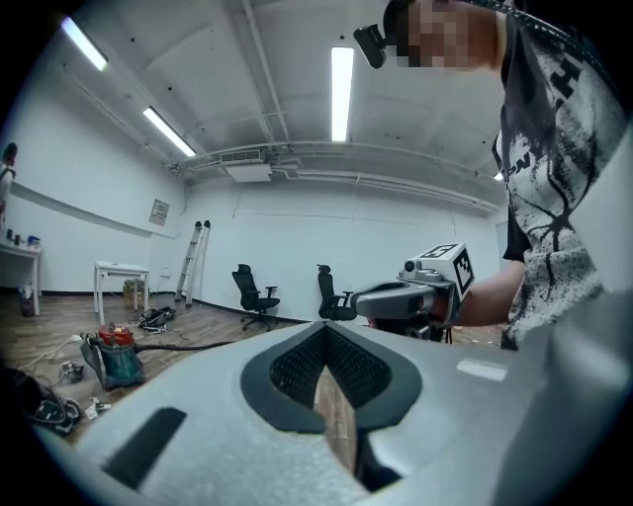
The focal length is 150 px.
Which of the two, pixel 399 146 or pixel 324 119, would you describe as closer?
pixel 324 119

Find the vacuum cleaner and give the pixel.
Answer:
(114, 356)

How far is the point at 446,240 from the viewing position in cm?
274.1

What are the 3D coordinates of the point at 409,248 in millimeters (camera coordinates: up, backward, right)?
(7, -2753, 1789)

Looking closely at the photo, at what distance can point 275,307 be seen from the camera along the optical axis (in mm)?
2706

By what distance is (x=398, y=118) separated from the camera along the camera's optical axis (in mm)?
1923

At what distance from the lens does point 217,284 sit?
2.81 m

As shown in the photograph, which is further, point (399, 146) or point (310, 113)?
point (399, 146)

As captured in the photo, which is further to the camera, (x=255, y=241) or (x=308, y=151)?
(x=255, y=241)

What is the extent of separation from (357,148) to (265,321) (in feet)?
11.76

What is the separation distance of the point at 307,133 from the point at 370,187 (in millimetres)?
1680

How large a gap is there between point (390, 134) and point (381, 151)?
43.1 centimetres

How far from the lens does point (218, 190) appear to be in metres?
3.14

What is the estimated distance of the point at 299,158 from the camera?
2505mm

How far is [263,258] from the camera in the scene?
2846 mm

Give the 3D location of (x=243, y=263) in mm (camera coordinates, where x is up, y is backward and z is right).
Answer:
(-297, -2848, -1581)

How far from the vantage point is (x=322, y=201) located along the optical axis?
9.776 feet

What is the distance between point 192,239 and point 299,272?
262.1 centimetres
